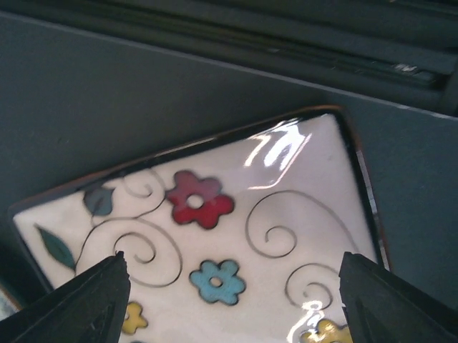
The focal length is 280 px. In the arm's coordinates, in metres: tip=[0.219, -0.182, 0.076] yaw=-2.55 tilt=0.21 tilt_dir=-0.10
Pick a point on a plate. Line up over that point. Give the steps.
Plate: pixel (234, 224)
Spot straight below the gripper: (250, 201)
Error right in the picture ≈ -0.008 m
Error up in the picture ≈ -0.016 m
Picture right, in the arm's axes = (cos(yaw), sin(yaw)) = (cos(-2.55), sin(-2.55)) = (-0.830, -0.558)
Picture up, in the arm's axes = (-sin(yaw), cos(yaw)) = (0.558, -0.830)
Move = error right × picture right + error up × picture up = -0.008 × (-0.830, -0.558) + (-0.016) × (0.558, -0.830) = (-0.002, 0.018) m
Goal = tip + move = (0.219, -0.182) + (-0.002, 0.018) = (0.217, -0.164) m
Distance to move = √((-0.002)² + 0.018²) = 0.018 m
Lined up already (within 0.02 m)? 0.018 < 0.02, so yes
